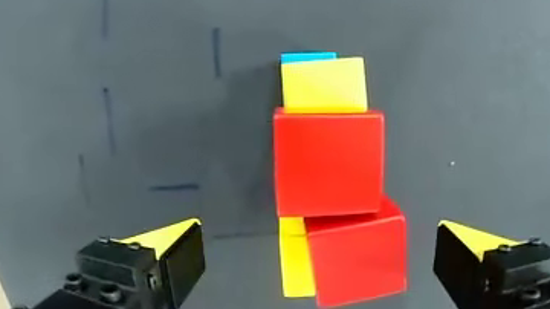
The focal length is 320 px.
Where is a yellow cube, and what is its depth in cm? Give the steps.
Pixel: (318, 86)
Endpoints: (283, 85), (365, 85)
Span in pixels = 365 - 283 = 82 px
True span ≈ 3.0 cm
Depth = focal length · true span / span in pixels = 320 · 3.0 / 82 = 11.7 cm
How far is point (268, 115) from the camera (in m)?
0.20
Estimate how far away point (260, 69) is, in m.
0.20
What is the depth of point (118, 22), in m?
0.19
